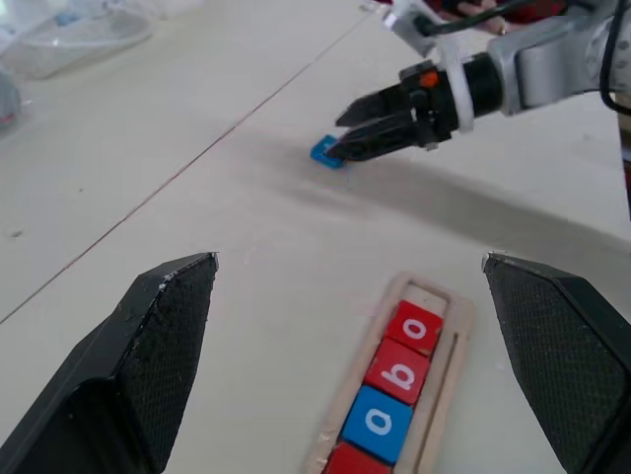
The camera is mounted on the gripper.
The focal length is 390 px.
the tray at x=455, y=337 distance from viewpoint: 258 mm
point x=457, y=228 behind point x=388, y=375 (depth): 98 mm
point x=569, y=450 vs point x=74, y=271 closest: Point x=569, y=450
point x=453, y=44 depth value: 274 mm
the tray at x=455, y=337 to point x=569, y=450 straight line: 198 mm
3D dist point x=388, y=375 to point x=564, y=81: 235 mm
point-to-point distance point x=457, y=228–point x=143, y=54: 396 mm
